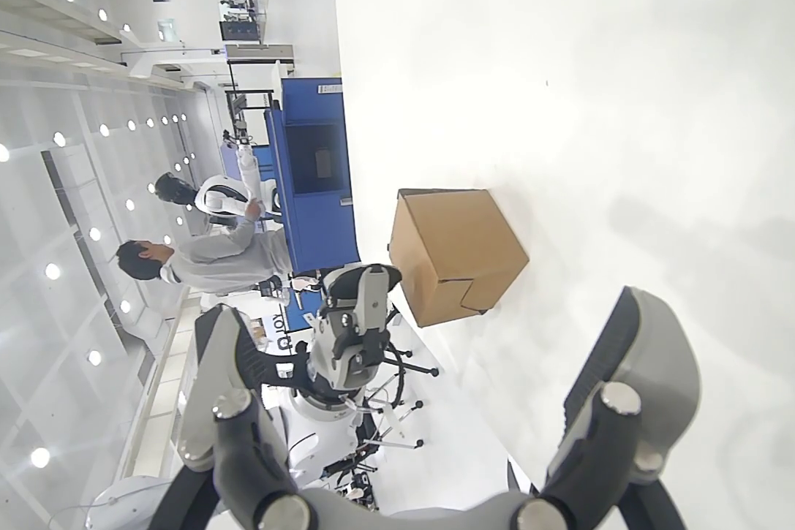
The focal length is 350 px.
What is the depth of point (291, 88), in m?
1.045
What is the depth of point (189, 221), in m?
6.478
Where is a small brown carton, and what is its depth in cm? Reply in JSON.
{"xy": [456, 255], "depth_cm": 26.7}
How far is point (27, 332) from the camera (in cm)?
371.1
